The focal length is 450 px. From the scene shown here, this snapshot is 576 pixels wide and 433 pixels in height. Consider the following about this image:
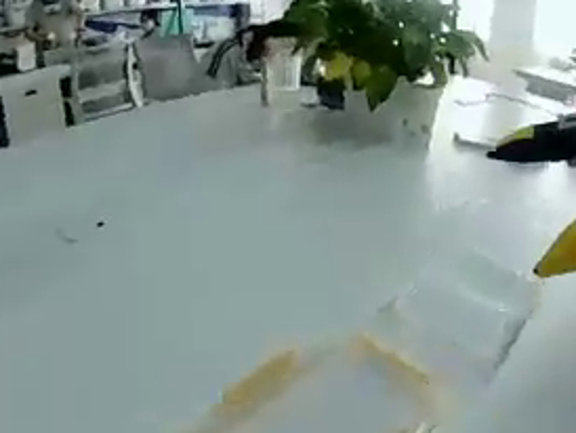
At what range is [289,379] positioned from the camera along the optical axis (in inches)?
11.67

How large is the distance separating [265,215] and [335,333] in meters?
0.22

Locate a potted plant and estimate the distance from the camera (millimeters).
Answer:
[377,32], 753 millimeters

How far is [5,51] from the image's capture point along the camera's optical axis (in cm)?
394.4

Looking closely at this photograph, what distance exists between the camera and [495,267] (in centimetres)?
42.7

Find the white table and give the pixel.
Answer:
(9, 316)

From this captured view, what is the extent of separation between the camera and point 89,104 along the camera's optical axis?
119.42 inches

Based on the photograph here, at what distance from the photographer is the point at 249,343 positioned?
0.33 m

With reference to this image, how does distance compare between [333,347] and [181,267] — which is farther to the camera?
[181,267]

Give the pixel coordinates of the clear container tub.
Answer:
(461,312)

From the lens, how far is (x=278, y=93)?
3.724ft

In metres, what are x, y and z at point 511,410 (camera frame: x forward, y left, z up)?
(0.262, -0.161, -0.131)

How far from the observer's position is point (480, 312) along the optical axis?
0.36 m

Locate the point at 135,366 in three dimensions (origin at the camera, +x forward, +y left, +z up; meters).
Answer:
(0.304, 0.113, -0.111)

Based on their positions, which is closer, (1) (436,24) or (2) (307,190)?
(2) (307,190)

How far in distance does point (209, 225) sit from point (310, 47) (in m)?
0.50

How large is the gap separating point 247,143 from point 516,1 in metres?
4.88

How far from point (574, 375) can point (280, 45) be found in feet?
3.30

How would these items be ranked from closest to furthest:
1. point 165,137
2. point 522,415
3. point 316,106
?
point 522,415
point 165,137
point 316,106

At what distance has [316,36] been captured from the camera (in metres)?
0.81
